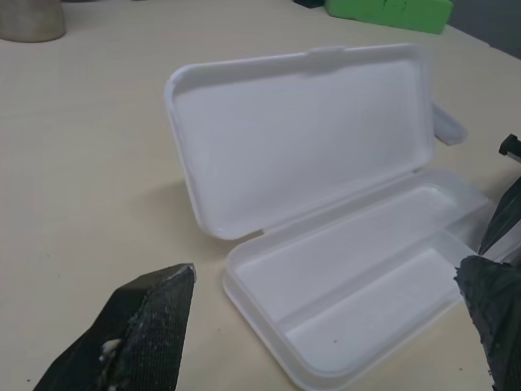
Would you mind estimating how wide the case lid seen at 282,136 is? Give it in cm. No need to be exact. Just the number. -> 8
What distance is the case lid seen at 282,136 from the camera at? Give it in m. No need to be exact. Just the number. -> 0.21
